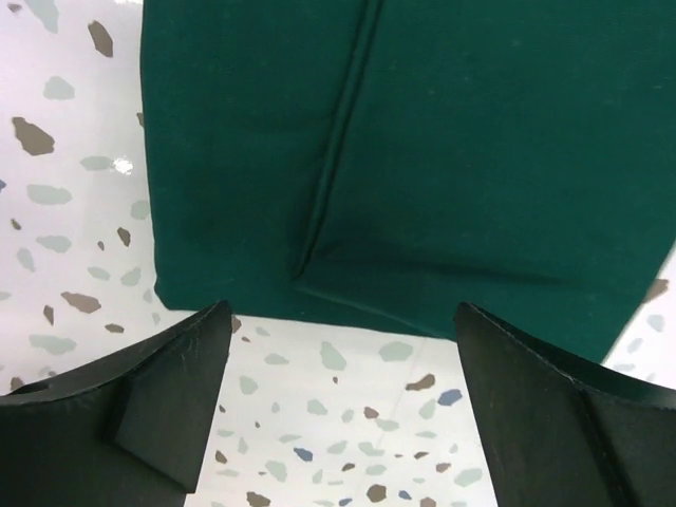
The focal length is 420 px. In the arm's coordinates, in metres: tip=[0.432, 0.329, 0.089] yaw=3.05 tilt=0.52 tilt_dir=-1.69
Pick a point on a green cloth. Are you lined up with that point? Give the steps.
Green cloth: pixel (376, 164)
Going straight down, the gripper lands at: (341, 263)
Error right in the picture ≈ 0.015 m
Error up in the picture ≈ 0.046 m
Picture right, in the arm's axes = (cos(yaw), sin(yaw)) = (cos(3.05), sin(3.05)) = (-0.996, 0.091)
Picture up, in the arm's axes = (-sin(yaw), cos(yaw)) = (-0.091, -0.996)
Move = error right · picture right + error up · picture up = 0.015 · (-0.996, 0.091) + 0.046 · (-0.091, -0.996) = (-0.019, -0.044) m
Target = tip + move = (0.432, 0.329) + (-0.019, -0.044) = (0.413, 0.285) m
Distance to move = √((-0.019)² + (-0.044)²) = 0.048 m
Lined up (within 0.02 m)? 0.048 ≥ 0.02, so no
